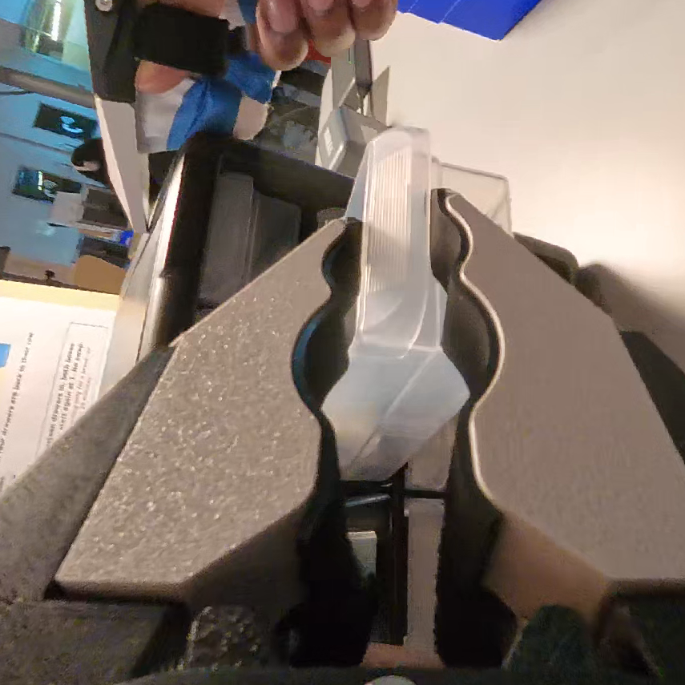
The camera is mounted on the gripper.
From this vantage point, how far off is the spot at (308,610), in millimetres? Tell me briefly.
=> Looking through the camera, the spot at (308,610) is about 215 mm away.
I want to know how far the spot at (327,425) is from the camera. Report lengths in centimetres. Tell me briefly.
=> The spot at (327,425) has a depth from the camera of 8.3 cm.
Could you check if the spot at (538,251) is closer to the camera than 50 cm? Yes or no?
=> Yes
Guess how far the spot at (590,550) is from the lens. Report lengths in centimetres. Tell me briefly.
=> From the viewpoint of this photo, the spot at (590,550) is 6.7 cm away.
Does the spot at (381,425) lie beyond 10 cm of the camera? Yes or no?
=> Yes
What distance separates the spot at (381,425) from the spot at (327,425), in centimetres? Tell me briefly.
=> From the spot at (381,425) to the spot at (327,425) it is 11.2 cm.
